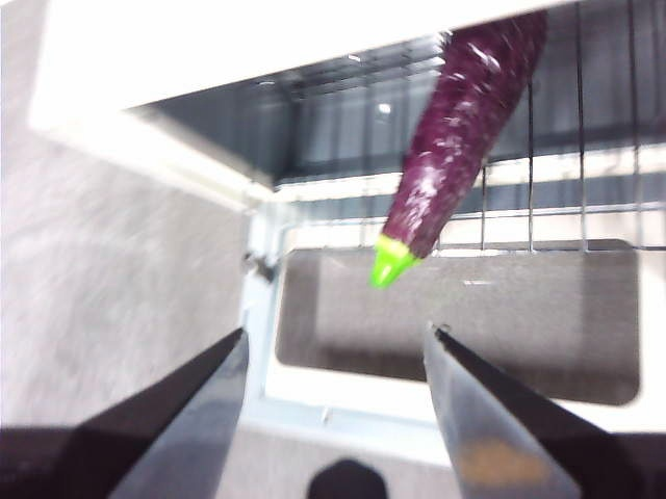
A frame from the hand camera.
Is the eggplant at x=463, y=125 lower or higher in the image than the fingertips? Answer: higher
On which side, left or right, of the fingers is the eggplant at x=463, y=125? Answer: right
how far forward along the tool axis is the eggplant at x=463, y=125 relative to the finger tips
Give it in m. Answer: 0.102 m
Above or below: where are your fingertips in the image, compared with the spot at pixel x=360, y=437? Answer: above
